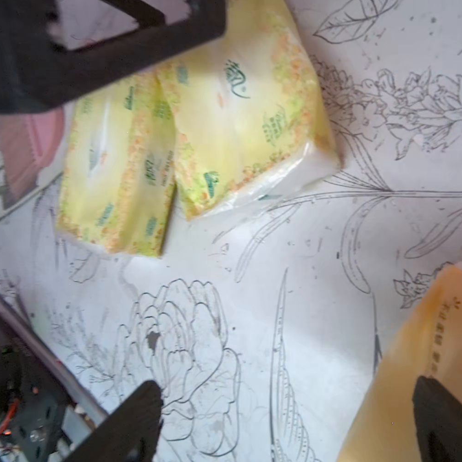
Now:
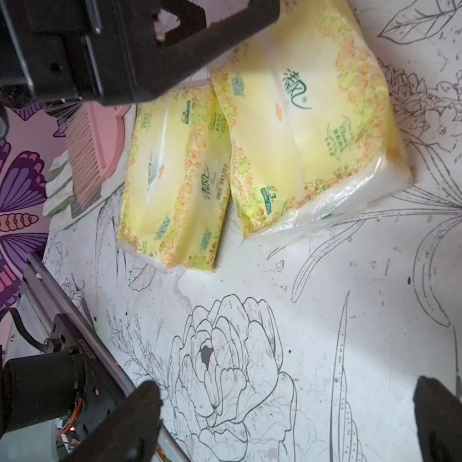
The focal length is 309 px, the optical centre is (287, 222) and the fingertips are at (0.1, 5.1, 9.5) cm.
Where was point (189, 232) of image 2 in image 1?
[133, 217]
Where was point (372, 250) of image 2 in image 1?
[307, 230]
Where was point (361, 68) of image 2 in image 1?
[293, 62]
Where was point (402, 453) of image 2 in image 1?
[331, 408]
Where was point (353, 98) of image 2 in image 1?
[286, 90]
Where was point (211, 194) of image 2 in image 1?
[156, 180]
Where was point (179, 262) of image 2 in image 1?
[122, 248]
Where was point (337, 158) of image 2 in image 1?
[273, 144]
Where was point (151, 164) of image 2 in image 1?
[92, 150]
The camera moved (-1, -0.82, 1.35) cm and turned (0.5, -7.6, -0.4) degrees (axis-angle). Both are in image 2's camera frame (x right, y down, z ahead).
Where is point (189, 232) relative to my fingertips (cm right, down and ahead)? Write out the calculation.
In image 1: (133, 217)
Lens distortion: small, but non-square pixels can throw off triangulation
Depth by eye ≈ 22.0 cm
Right of the camera = (x − centre x) × depth ÷ focal length = (189 − 287) × 22.0 ÷ 309 = -7.0 cm
Down from the camera = (y − centre y) × depth ÷ focal length = (232 − 222) × 22.0 ÷ 309 = 0.7 cm
From the fingertips = (right, down, depth) − fingertips = (-7.0, 0.7, 22.0) − (0.1, 5.1, 9.5) = (-7.1, -4.4, 12.5) cm
Would closing now pinch that exact spot? no
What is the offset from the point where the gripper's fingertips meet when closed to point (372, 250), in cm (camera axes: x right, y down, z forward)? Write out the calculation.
In image 1: (307, 230)
Lens distortion: small
Without the rotation = (307, 230) rotated by (-0.5, 7.6, 0.4) degrees = (349, 233)
Parallax in x = 349 − 372 = -23 px
Pixels from centre = 349 − 287 = 62 px
Depth = (focal length × move right − pixels from centre × move ahead) ÷ parallax = (309 × (-1) − 62 × 1.35) ÷ (-23) = (-309 − 83.7) ÷ (-23) = -392.7 ÷ (-23) = 17.1 cm
Right of the camera = (x − centre x) × depth ÷ focal length = (372 − 287) × 17.1 ÷ 309 = 4.7 cm
Down from the camera = (y − centre y) × depth ÷ focal length = (250 − 222) × 17.1 ÷ 309 = 1.5 cm
From the fingertips = (right, down, depth) − fingertips = (4.7, 1.5, 17.1) − (0.1, 5.1, 9.5) = (4.6, -3.6, 7.6) cm
Would closing now pinch that exact spot? no
